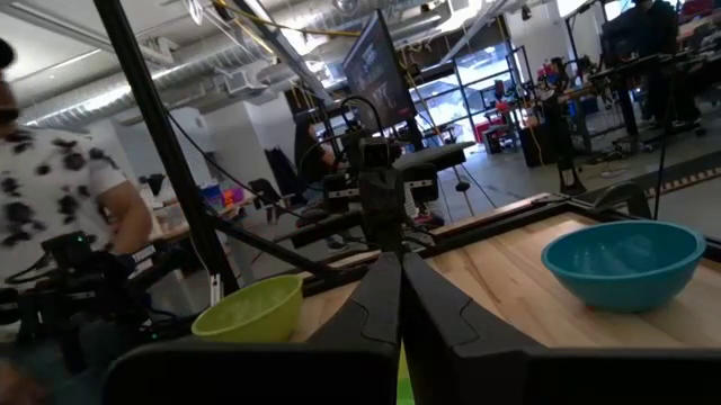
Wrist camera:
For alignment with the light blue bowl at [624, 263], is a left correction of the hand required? no
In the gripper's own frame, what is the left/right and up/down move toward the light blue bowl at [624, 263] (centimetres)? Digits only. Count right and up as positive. [30.4, -16.4]
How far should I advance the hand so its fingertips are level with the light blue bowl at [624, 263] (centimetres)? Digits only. 28.7
